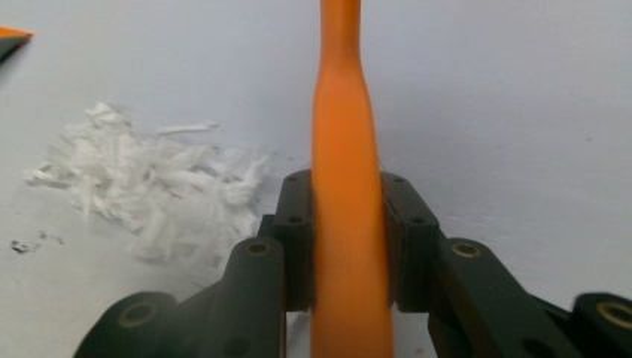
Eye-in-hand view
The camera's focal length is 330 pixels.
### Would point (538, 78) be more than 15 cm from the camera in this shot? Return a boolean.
True

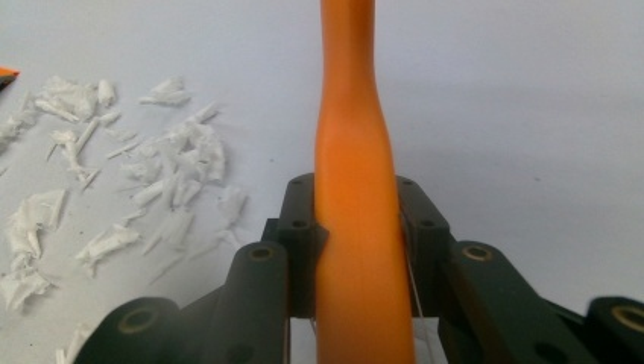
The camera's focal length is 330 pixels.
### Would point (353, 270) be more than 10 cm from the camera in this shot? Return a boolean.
False

